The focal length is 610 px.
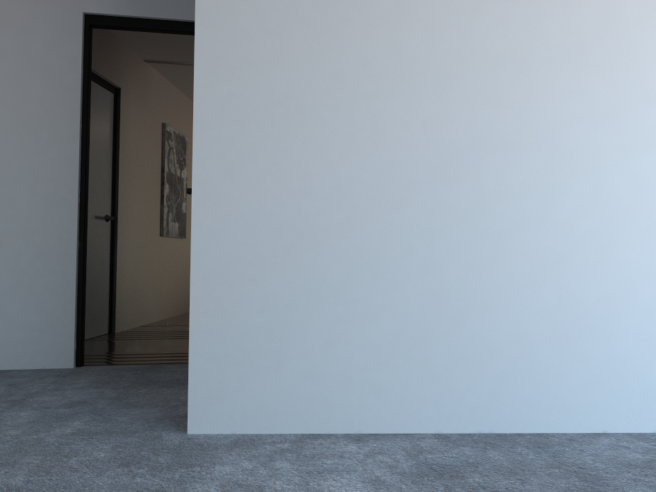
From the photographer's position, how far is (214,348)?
2312mm

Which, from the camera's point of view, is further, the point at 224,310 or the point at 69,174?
the point at 69,174

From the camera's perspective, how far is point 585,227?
7.29 ft

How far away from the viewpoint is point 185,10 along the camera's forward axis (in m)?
3.81

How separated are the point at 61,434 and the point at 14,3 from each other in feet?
8.71

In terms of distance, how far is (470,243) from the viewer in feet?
7.39

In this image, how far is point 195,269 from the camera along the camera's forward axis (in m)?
2.32

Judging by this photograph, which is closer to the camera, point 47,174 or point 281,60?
point 281,60

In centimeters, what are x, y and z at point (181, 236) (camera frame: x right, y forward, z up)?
(-162, 700, 11)

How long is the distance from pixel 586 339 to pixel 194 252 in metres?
1.49

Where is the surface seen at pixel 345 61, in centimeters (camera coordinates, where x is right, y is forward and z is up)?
(7, 230, 70)

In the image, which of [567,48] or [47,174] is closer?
[567,48]

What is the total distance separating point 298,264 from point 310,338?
278mm

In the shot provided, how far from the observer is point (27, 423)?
8.22ft

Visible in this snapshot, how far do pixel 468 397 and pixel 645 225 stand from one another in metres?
0.93

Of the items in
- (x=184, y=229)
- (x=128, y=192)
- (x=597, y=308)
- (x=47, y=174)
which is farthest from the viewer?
(x=184, y=229)

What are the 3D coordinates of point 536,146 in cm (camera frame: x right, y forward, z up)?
(79, 224, 37)

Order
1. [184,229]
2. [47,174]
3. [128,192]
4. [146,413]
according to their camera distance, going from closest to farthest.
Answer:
1. [146,413]
2. [47,174]
3. [128,192]
4. [184,229]

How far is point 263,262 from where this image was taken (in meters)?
2.30

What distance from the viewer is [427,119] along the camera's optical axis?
2272mm

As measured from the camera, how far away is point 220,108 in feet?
7.64

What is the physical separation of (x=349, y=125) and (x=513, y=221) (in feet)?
2.34

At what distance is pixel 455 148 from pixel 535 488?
1.20m
